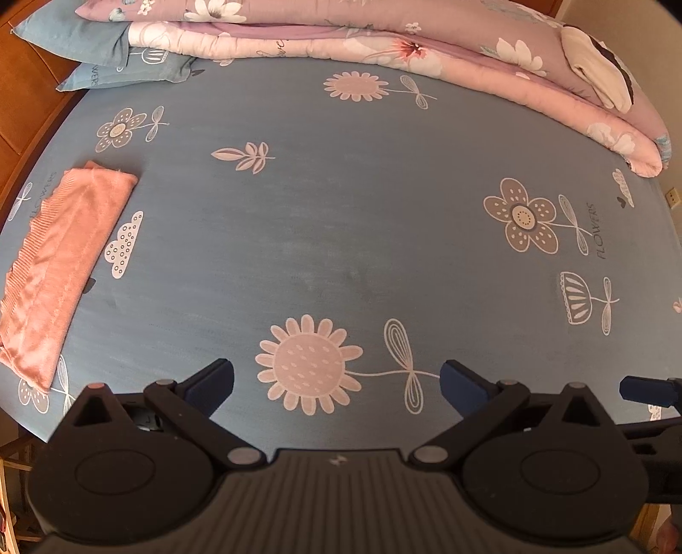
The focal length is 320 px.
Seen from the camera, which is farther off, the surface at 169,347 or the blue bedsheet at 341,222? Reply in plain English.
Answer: The blue bedsheet at 341,222 is the more distant one.
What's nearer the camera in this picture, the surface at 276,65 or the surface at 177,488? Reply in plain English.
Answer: Closer: the surface at 177,488
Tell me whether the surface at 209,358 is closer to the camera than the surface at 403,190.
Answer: yes
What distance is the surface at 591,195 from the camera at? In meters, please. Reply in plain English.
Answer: Somewhere near 0.565 m.
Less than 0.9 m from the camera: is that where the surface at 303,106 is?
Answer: yes
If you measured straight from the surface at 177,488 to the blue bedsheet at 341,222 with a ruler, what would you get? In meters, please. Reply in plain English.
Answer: 0.487 m or so.
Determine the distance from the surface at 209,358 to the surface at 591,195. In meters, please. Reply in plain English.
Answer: My estimate is 0.875 m.
